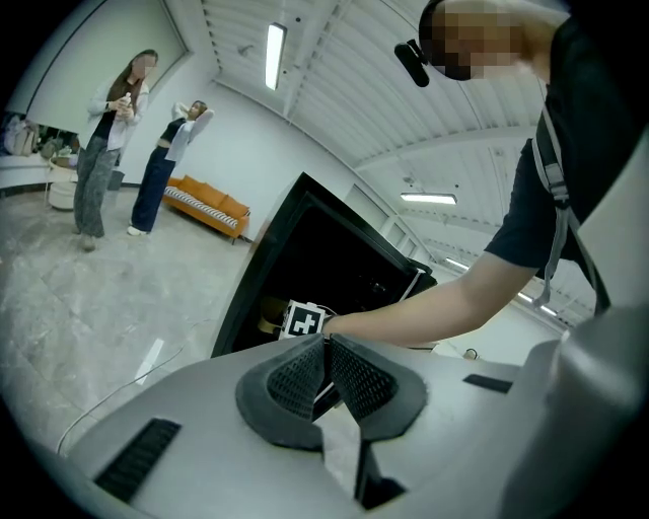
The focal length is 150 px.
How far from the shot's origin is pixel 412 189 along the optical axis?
2.91 m

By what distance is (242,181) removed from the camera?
9.110 ft

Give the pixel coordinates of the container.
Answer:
[269, 314]

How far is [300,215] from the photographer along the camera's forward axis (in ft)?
0.77

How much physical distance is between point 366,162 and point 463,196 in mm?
2025

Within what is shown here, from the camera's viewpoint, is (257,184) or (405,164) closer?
(405,164)

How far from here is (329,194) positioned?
239 mm

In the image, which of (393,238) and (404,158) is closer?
(404,158)

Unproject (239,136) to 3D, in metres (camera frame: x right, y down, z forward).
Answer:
(-1.789, -2.557, 2.429)

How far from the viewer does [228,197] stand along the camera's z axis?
8.570 ft

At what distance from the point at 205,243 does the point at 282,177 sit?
6.734 feet

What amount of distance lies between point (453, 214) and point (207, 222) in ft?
16.11

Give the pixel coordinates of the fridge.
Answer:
[303, 253]

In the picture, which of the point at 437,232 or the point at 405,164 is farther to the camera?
the point at 437,232

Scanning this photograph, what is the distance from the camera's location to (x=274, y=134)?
264.9 centimetres

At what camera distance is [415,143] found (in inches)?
70.05

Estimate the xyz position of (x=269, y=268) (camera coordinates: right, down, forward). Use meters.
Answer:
(-0.093, 0.015, 0.242)

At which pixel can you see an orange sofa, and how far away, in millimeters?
(208, 206), 2341 millimeters

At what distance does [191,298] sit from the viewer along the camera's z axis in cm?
108.5

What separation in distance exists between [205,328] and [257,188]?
2.88 meters
